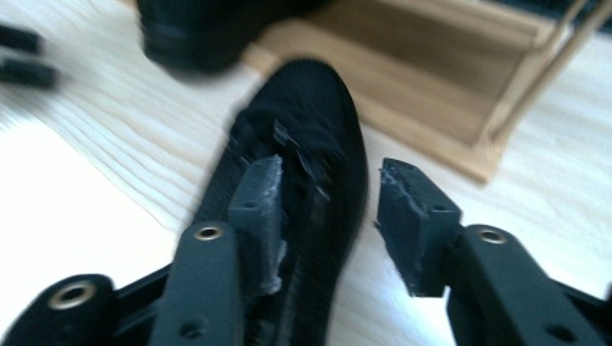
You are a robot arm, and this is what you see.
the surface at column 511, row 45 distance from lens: 31 centimetres
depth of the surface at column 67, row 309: 5 centimetres
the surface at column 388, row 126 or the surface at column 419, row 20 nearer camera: The surface at column 388, row 126
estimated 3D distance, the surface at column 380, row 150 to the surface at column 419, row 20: 18 centimetres
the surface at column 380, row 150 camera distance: 25 centimetres
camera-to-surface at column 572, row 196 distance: 23 centimetres
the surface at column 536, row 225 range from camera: 22 centimetres
